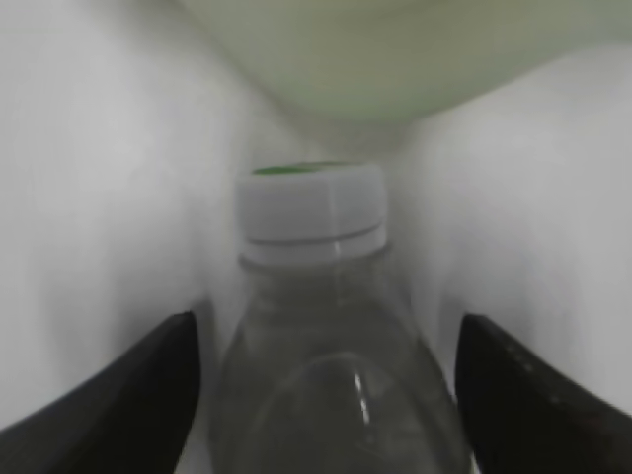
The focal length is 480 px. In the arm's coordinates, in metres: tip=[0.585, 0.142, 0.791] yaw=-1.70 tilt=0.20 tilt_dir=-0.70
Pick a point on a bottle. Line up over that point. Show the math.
Bottle: pixel (354, 59)
Where the gripper would land: (318, 331)
Error right in the image ≈ 0.010 m
Error up in the image ≈ 0.074 m
Image right, in the arm's axes = (cos(yaw), sin(yaw)) = (cos(-1.70), sin(-1.70)) = (-0.129, -0.992)
Image up, in the arm's axes = (-sin(yaw), cos(yaw)) = (0.992, -0.129)
Move = error right · image right + error up · image up = 0.010 · (-0.129, -0.992) + 0.074 · (0.992, -0.129) = (0.072, -0.019) m
New position = tip + move = (0.585, 0.142) + (0.072, -0.019) = (0.657, 0.123) m
Length of the move = √(0.072² + (-0.019)²) = 0.074 m
Lined up before the move (within 0.02 m)? 0.074 ≥ 0.02, so no
